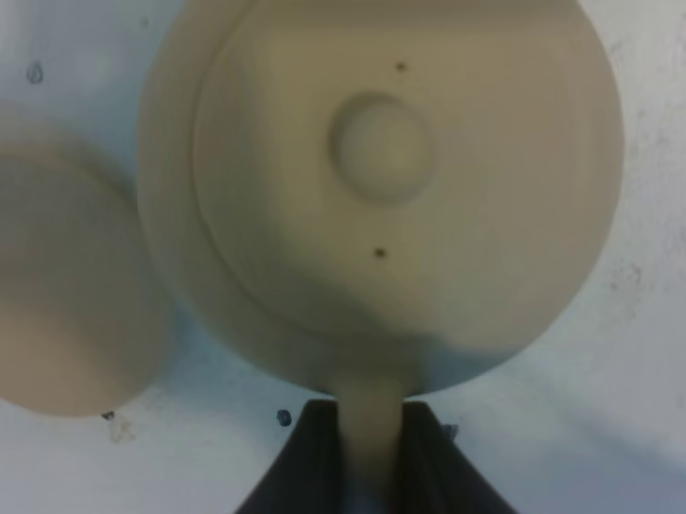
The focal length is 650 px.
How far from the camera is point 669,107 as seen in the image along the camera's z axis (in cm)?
19.7

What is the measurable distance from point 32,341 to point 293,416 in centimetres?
10.2

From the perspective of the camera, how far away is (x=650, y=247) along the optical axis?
8.43 inches

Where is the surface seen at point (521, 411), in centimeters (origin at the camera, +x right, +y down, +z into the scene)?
(6.7, 5.9, 24.5)

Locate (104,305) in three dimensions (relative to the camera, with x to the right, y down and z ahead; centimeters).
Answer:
(-8.7, 1.9, 24.1)

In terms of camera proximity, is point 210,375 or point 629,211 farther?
point 210,375

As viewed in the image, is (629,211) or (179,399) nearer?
(629,211)

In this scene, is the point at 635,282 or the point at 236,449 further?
the point at 236,449

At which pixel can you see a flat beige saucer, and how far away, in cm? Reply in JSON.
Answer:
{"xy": [64, 301], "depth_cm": 24.0}

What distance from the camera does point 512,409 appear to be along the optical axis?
245 millimetres

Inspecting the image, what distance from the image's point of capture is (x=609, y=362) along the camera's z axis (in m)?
0.231

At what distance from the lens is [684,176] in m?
0.204

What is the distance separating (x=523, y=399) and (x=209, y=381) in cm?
12.2

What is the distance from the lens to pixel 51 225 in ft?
0.760

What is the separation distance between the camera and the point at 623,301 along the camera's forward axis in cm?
22.2

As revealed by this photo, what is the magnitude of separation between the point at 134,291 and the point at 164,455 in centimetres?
8.3

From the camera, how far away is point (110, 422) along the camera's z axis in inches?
10.87

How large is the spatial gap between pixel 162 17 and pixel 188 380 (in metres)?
0.137
